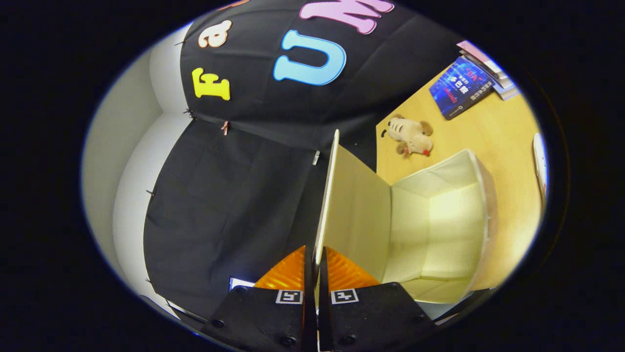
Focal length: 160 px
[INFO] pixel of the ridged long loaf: Ridged long loaf not found.
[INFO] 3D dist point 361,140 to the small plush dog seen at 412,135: 62 centimeters.
